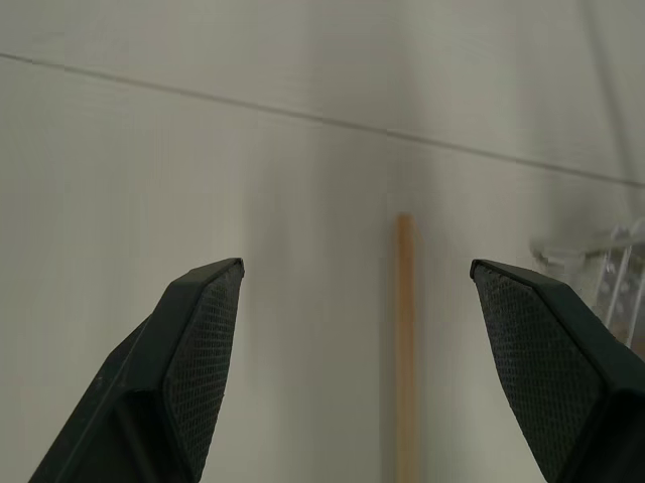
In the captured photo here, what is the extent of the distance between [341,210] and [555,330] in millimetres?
127

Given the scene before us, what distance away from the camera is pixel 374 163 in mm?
198

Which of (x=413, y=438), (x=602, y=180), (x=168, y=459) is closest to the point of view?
(x=168, y=459)

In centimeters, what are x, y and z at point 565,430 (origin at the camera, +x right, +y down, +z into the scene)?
(4.0, 3.1, 6.5)

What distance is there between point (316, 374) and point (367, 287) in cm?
4.3

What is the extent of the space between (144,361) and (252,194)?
12.8 centimetres

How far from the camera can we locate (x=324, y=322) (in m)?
0.171

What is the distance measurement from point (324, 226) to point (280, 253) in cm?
2.4

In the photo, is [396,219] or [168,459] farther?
[396,219]

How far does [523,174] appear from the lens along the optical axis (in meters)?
0.211

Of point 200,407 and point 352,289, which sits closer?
point 200,407

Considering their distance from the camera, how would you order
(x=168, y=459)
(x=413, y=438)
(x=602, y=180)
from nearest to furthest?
1. (x=168, y=459)
2. (x=413, y=438)
3. (x=602, y=180)

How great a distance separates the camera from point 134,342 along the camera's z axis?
0.067 metres

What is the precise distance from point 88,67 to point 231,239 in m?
0.110

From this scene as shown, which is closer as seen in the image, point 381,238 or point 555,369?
point 555,369

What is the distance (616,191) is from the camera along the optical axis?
0.218m

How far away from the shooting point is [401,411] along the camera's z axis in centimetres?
16.5

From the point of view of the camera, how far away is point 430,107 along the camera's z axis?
0.704ft

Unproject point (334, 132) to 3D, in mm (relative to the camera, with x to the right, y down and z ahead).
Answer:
(6, -55, 200)

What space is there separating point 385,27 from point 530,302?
200mm

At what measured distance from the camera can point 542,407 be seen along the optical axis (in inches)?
2.80

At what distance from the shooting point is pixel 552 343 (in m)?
0.069

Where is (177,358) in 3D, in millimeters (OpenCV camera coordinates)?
(-23, 18, 63)
